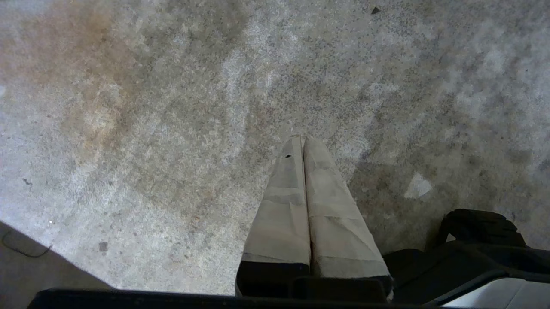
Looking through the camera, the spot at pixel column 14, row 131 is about 52.4 centimeters away.
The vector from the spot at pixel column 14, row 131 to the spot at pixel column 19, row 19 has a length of 20.0 centimeters.
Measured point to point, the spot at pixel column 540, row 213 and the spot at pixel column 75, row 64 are 89.7 centimeters apart.
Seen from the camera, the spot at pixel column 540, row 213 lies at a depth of 52.0 centimeters.
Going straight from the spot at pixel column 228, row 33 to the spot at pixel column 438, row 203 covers 49.3 centimeters.
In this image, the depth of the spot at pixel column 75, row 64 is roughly 49.6 centimeters.
